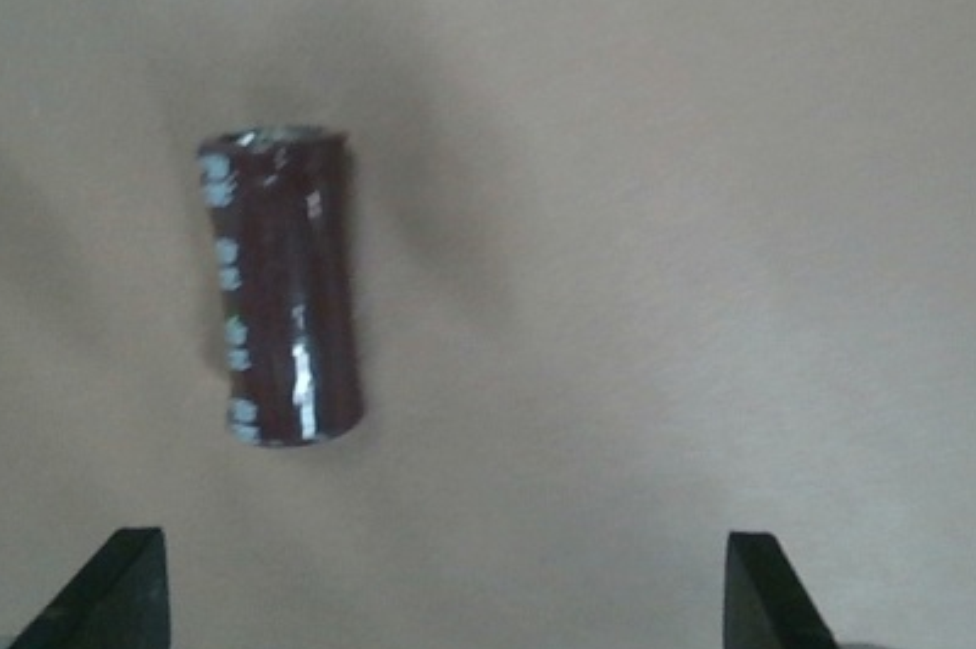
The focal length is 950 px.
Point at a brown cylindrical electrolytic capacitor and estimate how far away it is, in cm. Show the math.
Pixel: (272, 179)
Edges: (222, 290), (348, 282)
Size in pixels = √((348 − 222)² + (290 − 282)²) = 126 px
Real size ≈ 2.5 cm
Distance from the camera = focal length × real size ÷ size in pixels = 950 × 2.5 ÷ 126 = 18.8 cm
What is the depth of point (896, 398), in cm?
23.2
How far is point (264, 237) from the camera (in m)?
0.18
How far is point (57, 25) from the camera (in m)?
0.20
